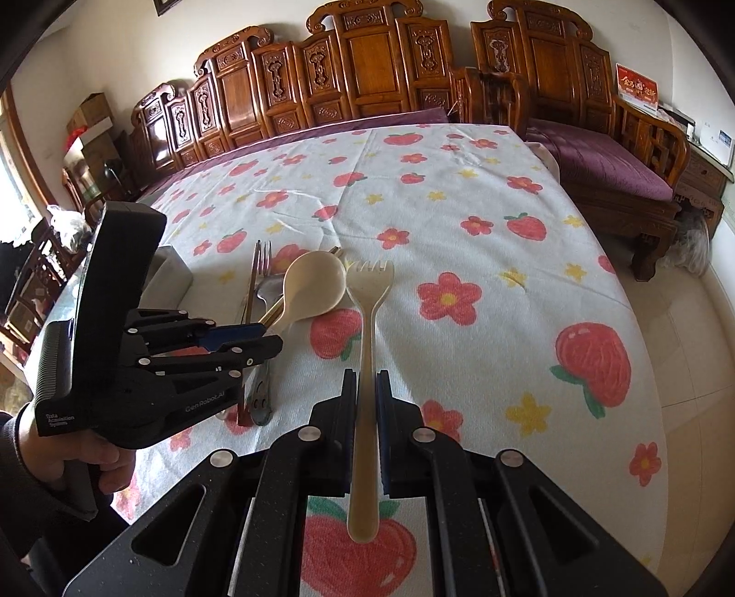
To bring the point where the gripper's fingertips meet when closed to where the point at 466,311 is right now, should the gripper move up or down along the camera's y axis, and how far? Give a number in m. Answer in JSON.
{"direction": "up", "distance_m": 0.035}

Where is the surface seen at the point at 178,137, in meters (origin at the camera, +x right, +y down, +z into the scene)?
(-1.152, -1.054, 1.205)

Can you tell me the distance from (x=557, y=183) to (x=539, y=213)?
0.371ft

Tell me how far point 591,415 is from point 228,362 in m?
0.25

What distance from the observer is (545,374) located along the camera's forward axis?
6.83 inches

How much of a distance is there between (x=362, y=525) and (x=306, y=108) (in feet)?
4.71

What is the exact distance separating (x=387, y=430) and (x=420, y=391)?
11.4 centimetres

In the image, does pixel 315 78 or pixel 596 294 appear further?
pixel 315 78

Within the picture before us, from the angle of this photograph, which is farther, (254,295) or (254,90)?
(254,90)

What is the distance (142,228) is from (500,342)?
0.23 meters

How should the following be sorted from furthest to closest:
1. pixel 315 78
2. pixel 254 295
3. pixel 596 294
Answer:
pixel 315 78 > pixel 254 295 > pixel 596 294

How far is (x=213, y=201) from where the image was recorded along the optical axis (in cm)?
48.4

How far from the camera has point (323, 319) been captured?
0.24 metres

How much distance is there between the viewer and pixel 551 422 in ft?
0.50

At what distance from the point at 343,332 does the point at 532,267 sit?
18.7 cm

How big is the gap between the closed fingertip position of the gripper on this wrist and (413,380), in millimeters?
73

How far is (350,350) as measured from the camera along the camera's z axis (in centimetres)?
21.9

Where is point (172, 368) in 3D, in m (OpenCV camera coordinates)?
(-0.103, 0.031, 0.124)

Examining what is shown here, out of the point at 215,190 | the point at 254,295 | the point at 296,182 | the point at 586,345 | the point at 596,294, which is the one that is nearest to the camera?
the point at 586,345

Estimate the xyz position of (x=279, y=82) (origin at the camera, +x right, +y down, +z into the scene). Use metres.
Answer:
(-0.412, -1.081, 0.977)

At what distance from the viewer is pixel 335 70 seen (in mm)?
918

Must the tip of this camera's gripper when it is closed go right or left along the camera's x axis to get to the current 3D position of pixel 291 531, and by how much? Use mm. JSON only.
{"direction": "left", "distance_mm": 16}

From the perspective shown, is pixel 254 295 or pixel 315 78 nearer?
pixel 254 295

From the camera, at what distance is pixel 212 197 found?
1.650ft

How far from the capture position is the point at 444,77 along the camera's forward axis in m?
0.86

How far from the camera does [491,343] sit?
0.651 feet

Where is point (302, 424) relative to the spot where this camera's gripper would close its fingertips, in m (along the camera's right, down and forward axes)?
(-0.047, 0.045, 0.059)
